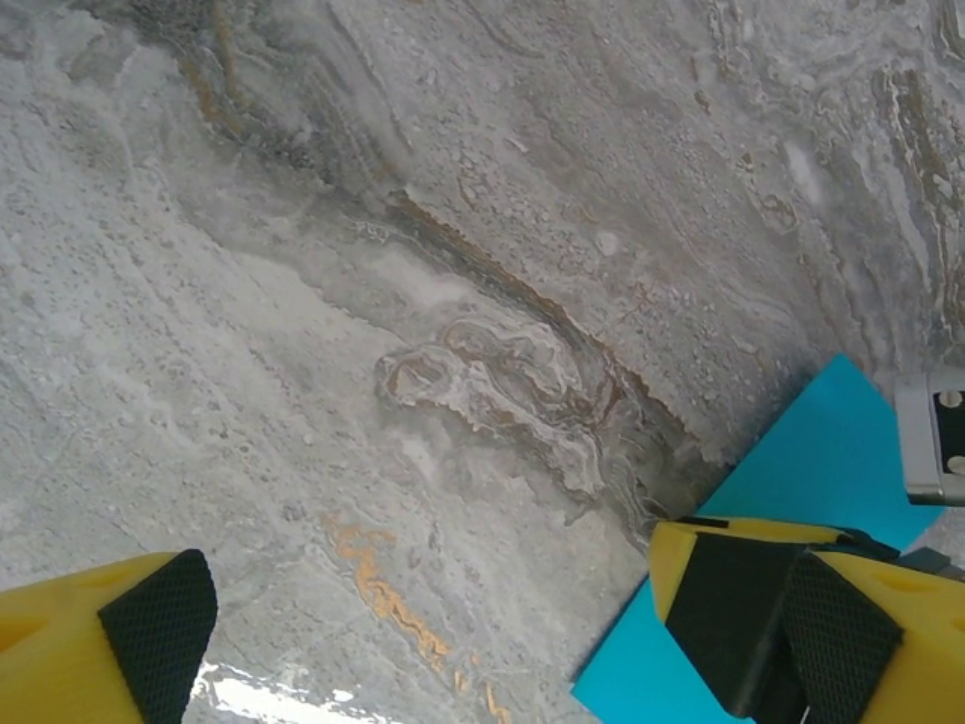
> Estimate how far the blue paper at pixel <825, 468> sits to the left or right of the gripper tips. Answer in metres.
Right 0.156 m
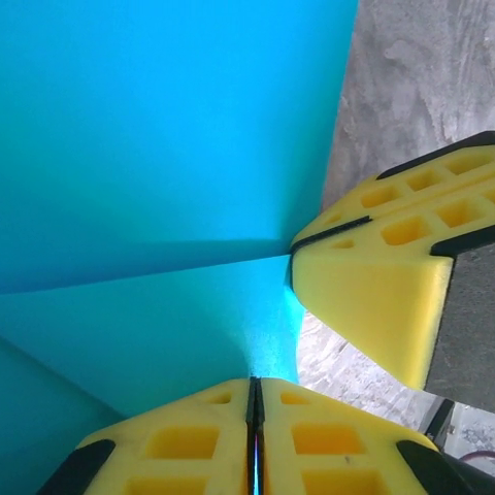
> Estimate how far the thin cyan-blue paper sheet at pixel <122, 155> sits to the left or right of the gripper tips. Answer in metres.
Left 0.022 m
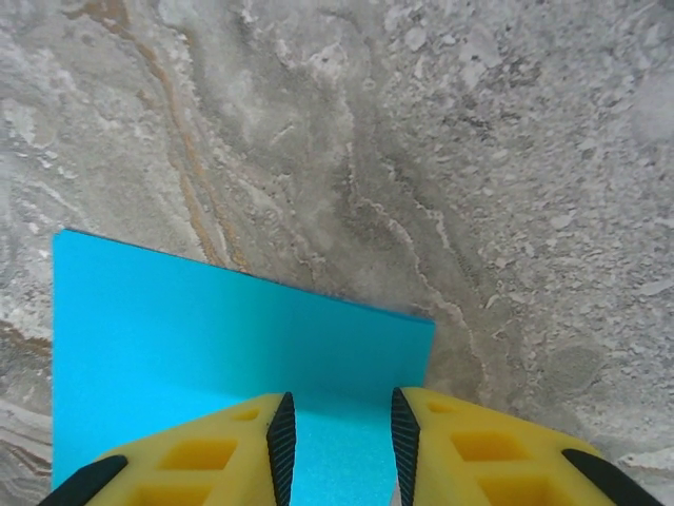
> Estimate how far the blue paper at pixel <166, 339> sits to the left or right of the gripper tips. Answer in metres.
Left 0.044 m
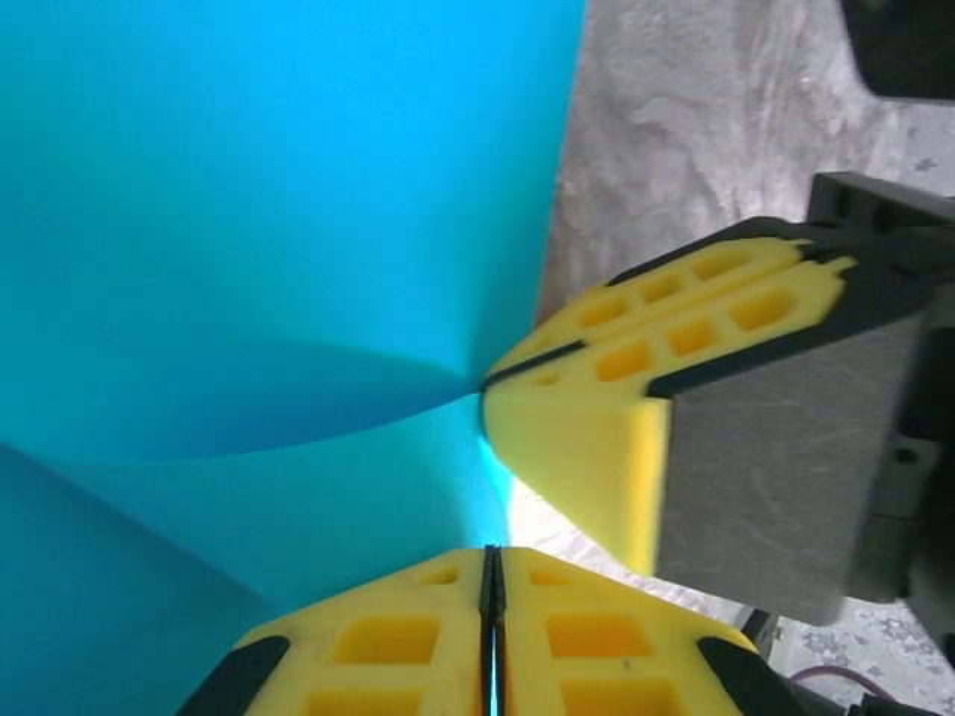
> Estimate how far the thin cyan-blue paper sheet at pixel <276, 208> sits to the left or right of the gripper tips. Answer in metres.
Left 0.028 m
